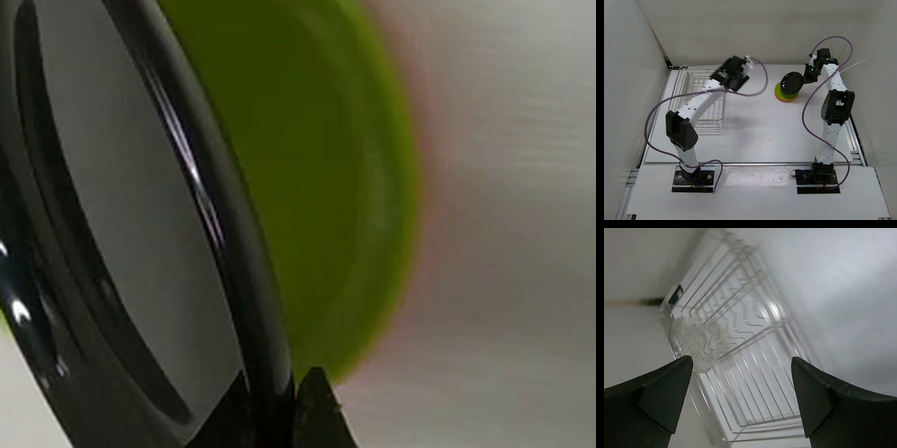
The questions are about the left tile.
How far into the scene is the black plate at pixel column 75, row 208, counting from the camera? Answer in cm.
It's 21.1 centimeters away.
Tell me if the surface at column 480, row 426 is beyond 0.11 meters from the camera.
Yes.
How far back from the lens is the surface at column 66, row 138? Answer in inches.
The surface at column 66, row 138 sits about 8.1 inches away.
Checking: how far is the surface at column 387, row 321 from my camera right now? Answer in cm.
It's roughly 23.1 centimeters from the lens.
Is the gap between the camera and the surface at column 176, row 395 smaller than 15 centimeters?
No.
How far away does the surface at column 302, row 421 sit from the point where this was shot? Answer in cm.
I'd estimate 11.5 centimeters.
